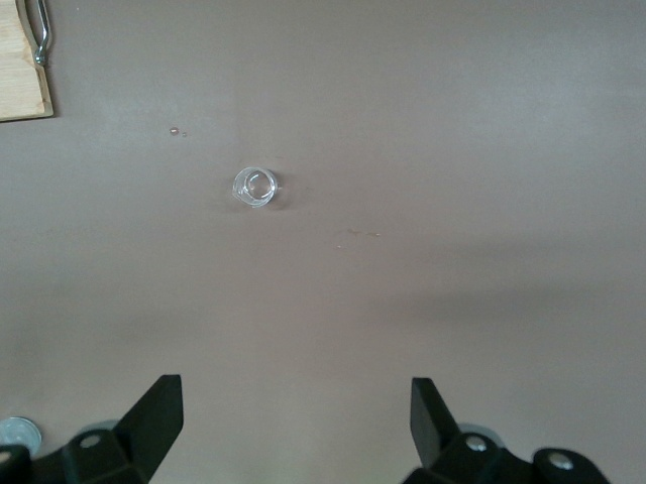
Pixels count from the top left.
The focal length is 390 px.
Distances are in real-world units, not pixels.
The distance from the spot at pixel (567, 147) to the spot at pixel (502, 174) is 9.3 centimeters.
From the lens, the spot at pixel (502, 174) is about 52.5 centimeters away.
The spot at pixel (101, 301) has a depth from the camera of 55.9 centimeters.
